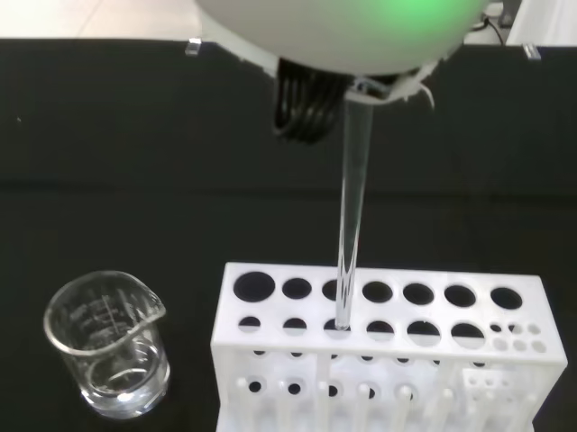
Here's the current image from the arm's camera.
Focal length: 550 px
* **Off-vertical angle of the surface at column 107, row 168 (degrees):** 90
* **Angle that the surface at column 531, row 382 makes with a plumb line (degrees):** 9
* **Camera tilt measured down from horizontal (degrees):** 44
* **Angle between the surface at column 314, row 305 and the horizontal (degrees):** 2
